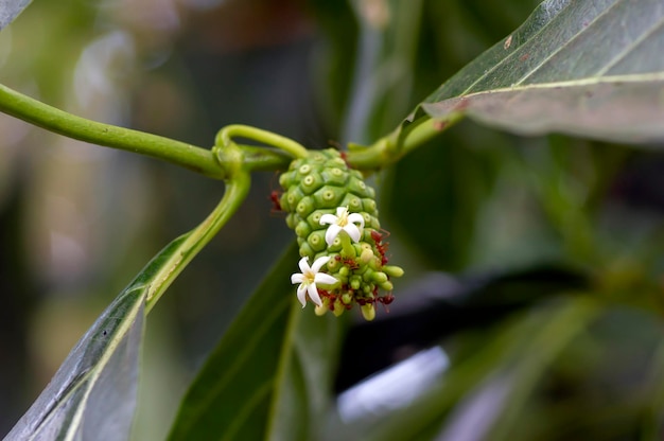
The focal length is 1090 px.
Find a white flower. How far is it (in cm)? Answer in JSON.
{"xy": [311, 280], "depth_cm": 24.9}
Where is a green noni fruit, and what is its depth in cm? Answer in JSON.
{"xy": [336, 235], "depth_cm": 25.0}
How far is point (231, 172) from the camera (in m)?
0.258
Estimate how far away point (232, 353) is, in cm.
31.9
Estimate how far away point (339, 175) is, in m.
0.264
